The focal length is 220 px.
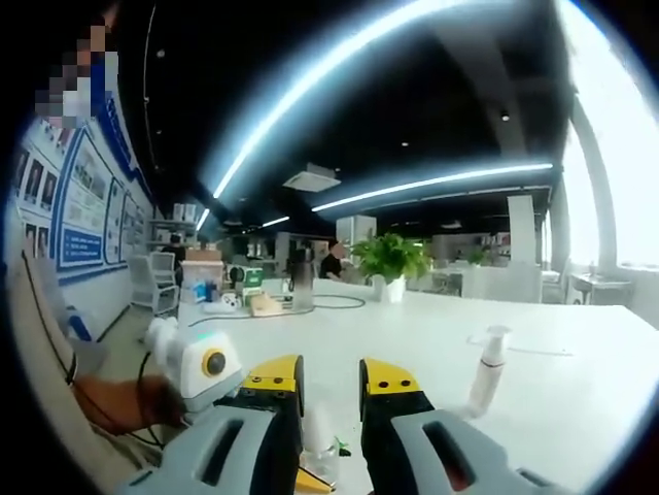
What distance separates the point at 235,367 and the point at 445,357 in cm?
40.6

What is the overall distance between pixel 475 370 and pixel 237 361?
1.290 feet

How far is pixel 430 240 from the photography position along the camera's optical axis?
17.977 ft

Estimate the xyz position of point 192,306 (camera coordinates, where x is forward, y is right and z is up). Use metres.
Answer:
(0.698, -0.569, -0.203)

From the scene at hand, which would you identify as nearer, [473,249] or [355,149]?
[355,149]

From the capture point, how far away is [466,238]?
5.015 m

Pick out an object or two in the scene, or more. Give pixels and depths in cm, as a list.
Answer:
- potted plant [389,259]: 91.0 cm
- pump bottle [487,371]: 18.8 cm

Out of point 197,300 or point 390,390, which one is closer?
point 390,390

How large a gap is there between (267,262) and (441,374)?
5670 millimetres

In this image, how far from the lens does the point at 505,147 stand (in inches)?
93.08

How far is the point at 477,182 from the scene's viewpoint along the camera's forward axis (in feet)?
12.279

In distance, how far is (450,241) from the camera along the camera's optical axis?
5.227 metres

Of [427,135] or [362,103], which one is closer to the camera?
[362,103]

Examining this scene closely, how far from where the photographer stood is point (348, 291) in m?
1.333

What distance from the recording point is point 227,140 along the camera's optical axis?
2.837 meters

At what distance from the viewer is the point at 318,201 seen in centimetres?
532.5

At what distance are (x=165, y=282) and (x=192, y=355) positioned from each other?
3483 millimetres

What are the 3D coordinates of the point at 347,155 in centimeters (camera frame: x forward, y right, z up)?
(336.1, 15.2, 163.9)
